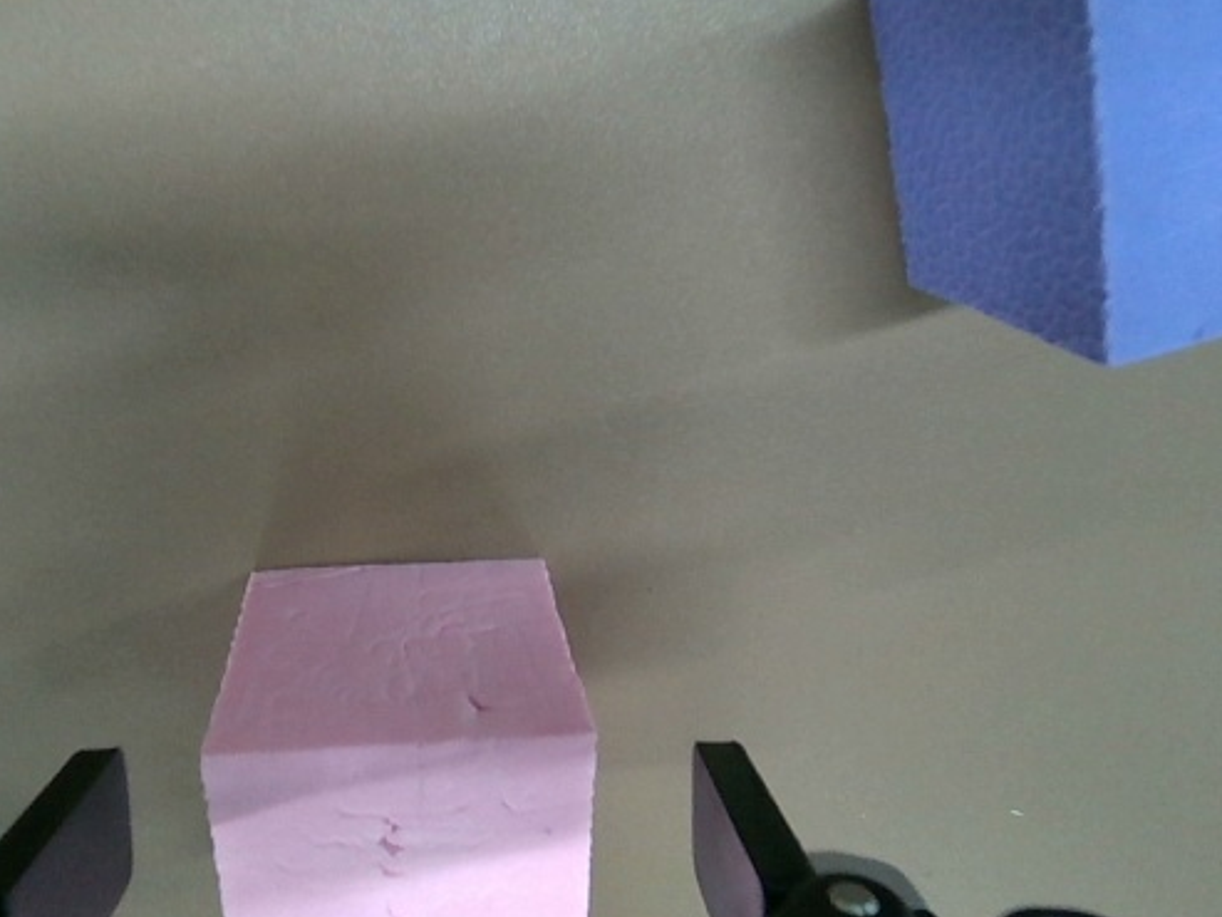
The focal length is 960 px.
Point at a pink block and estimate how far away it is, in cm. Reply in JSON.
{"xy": [400, 744], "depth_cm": 14.4}
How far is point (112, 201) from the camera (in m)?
0.172
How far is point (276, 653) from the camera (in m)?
0.169
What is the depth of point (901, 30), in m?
0.158
